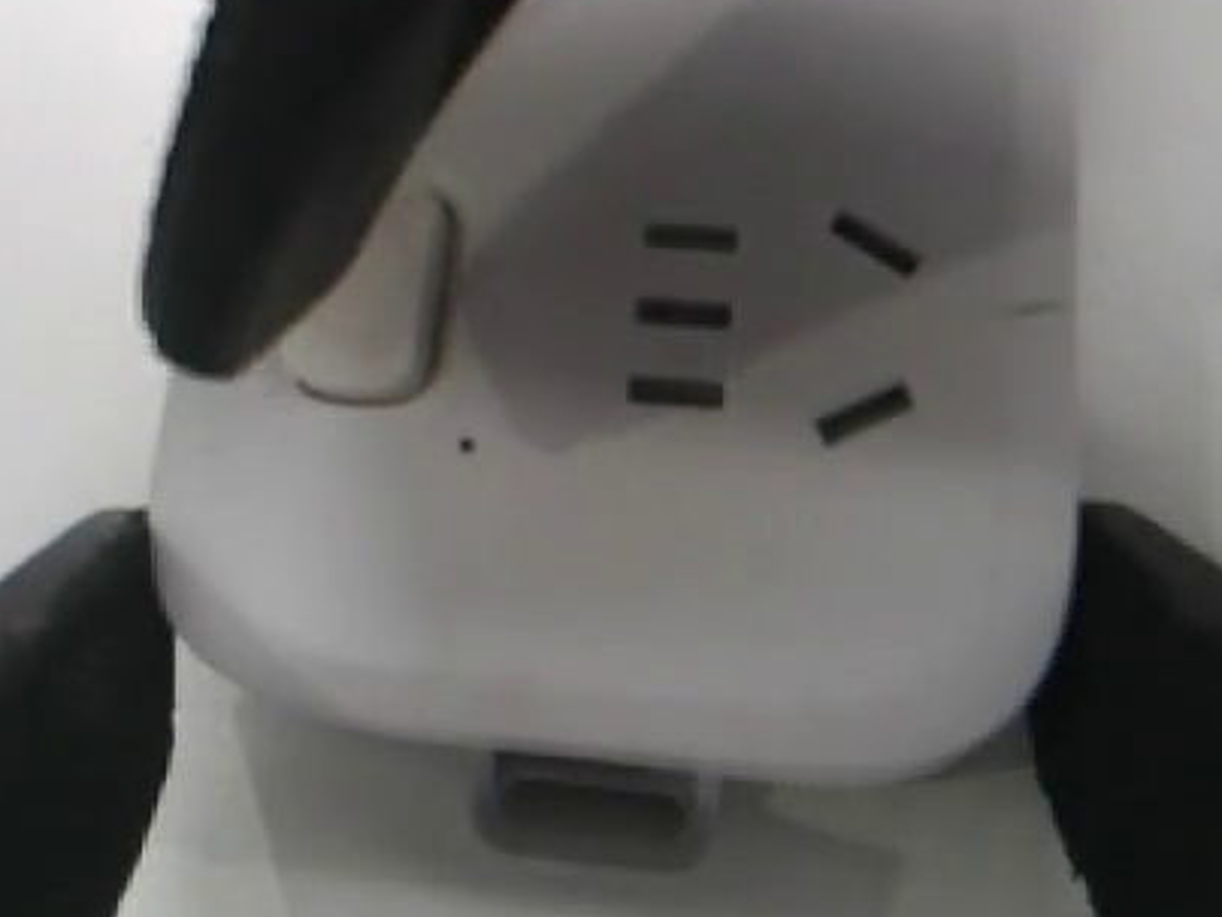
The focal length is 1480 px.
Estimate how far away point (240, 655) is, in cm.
11.1
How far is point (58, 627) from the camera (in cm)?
10.1
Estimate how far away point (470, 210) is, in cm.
11.9
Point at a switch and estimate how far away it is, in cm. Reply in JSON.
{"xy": [364, 346], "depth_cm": 11.6}
